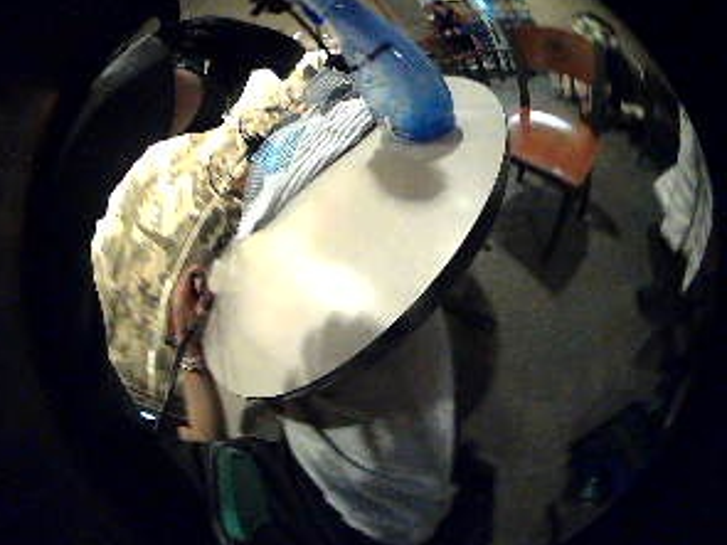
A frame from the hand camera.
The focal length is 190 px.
From where the camera stands, is pixel (306,136) or pixel (449,156) closer?
Answer:
The closer one is pixel (449,156).
From where the camera stands, is pixel (471,385) or pixel (259,166) closer?
Answer:
The closer one is pixel (259,166).
From where the camera stands, is pixel (333,324) or pixel (284,191) closer?
Answer:
The closer one is pixel (333,324).
What is the distance between the camera and pixel (378,245)? Round it.
Answer:
13 cm or so.
What is the direct line distance between pixel (306,136) and pixel (284,191)? Round it.
Answer:
Estimated: 12 cm.
need distance pixel (378,245) to pixel (333,324)
Round it.
Answer:
I get 6 cm.
